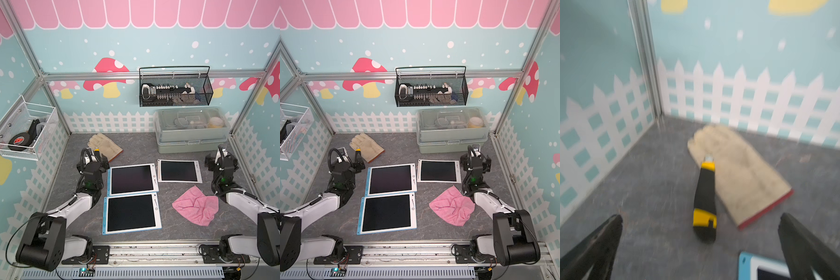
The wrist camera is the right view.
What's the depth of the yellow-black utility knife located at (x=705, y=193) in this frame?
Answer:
roughly 28.0 cm
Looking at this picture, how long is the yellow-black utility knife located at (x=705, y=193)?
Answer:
roughly 15.2 cm
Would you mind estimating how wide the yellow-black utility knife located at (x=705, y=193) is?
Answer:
roughly 3.6 cm
